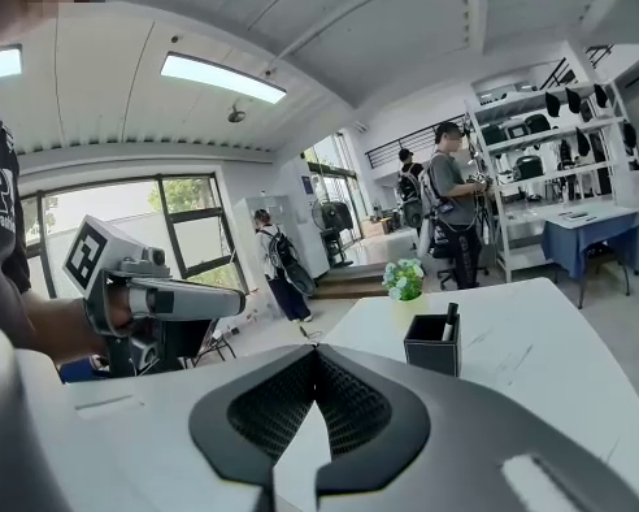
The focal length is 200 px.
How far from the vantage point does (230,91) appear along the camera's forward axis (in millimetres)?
1680

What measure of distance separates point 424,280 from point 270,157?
136.89 inches

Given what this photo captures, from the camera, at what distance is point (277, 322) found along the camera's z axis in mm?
2657

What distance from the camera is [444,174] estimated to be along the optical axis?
137.0 cm

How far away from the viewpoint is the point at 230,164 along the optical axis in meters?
2.974

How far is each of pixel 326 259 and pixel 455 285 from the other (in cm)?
228.9

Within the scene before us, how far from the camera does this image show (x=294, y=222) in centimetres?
333.5

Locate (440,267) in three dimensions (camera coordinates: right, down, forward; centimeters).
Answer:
(176.2, 16.7, 257.5)

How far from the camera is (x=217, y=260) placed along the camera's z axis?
2950 millimetres

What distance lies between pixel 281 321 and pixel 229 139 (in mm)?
2906

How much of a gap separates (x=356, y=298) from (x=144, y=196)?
340.6 cm

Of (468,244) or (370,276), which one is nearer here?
(468,244)

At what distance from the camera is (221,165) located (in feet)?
9.288

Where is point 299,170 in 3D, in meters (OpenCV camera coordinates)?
(-0.467, -1.972, 4.290)

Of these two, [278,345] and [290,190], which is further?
[290,190]

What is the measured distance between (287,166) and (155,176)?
2.611m

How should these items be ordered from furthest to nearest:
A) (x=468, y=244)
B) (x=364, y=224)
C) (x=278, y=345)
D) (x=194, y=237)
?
1. (x=364, y=224)
2. (x=194, y=237)
3. (x=278, y=345)
4. (x=468, y=244)

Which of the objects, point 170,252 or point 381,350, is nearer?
point 381,350

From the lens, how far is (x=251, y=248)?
2841 millimetres

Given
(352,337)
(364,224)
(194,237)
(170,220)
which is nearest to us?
(352,337)

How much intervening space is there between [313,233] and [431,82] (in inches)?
120.19

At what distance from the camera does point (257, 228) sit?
2.683 metres

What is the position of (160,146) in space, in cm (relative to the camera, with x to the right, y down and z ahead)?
(-214.9, -146.9, 198.9)
